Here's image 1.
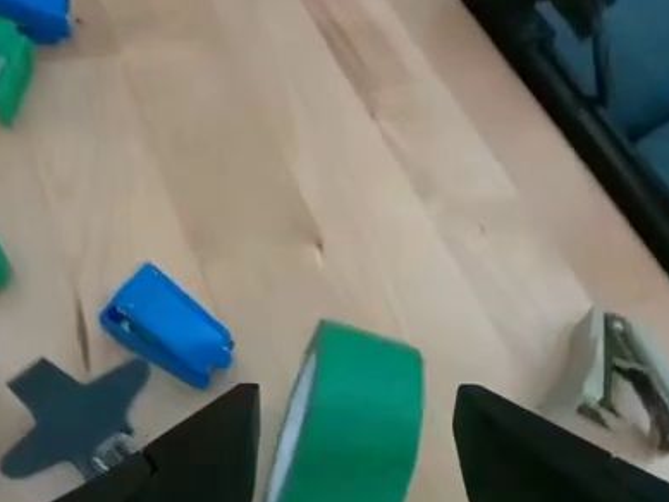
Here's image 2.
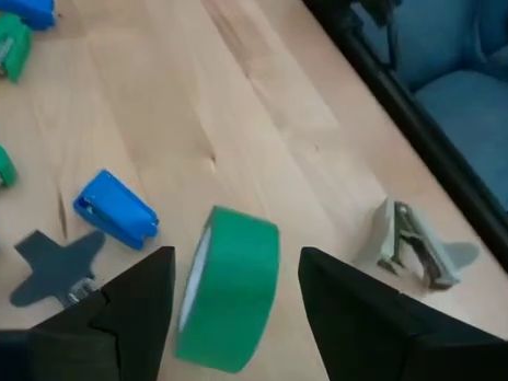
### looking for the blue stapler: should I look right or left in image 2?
left

